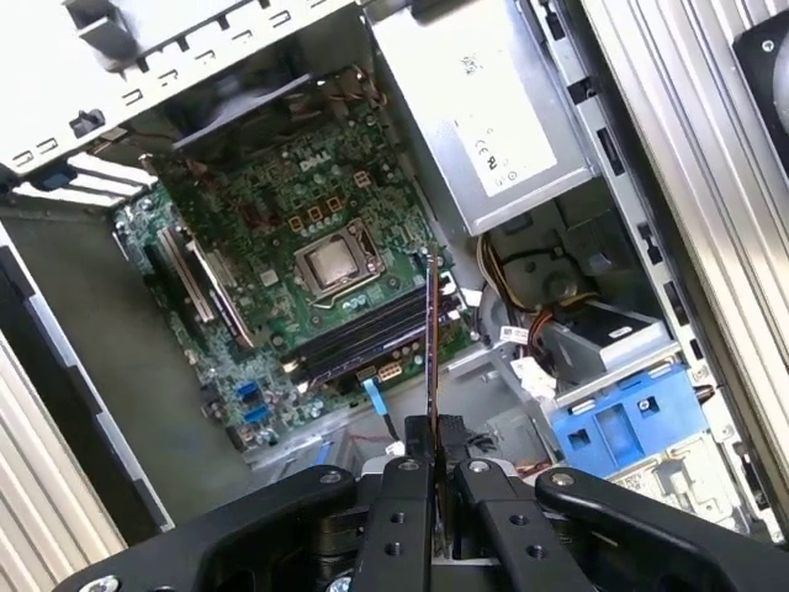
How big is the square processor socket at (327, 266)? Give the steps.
Real size ≈ 6.8 cm
Edges: (303, 279), (373, 244)
Size in the image = √((373 − 303)² + (279 − 244)²) = 78 px
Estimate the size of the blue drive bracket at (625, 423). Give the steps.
Real size ≈ 8.1 cm
Edges: (563, 451), (694, 393)
Size in the image = √((694 − 563)² + (451 − 393)²) = 143 px
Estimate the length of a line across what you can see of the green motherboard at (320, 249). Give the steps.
Real size ≈ 24.3 cm
Edges: (169, 322), (420, 202)
Size in the image = √((420 − 169)² + (322 − 202)²) = 278 px
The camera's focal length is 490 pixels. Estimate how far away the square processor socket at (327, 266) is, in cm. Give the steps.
Depth = focal length × real size / size in the image = 490 × 6.8 / 78 = 42.7 cm
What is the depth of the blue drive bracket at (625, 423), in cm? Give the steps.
Depth = focal length × real size / size in the image = 490 × 8.1 / 143 = 27.8 cm
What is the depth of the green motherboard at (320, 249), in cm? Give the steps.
Depth = focal length × real size / size in the image = 490 × 24.3 / 278 = 42.8 cm
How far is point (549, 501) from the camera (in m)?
0.10
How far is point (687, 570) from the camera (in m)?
0.08
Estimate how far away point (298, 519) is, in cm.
9.9
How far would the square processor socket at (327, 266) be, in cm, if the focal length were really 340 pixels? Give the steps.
Depth = focal length × real size / size in the image = 340 × 6.8 / 78 = 29.6 cm
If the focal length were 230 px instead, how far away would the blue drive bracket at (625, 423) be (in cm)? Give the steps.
Depth = focal length × real size / size in the image = 230 × 8.1 / 143 = 13.0 cm
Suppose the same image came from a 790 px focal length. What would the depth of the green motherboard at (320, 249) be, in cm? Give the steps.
Depth = focal length × real size / size in the image = 790 × 24.3 / 278 = 69.1 cm
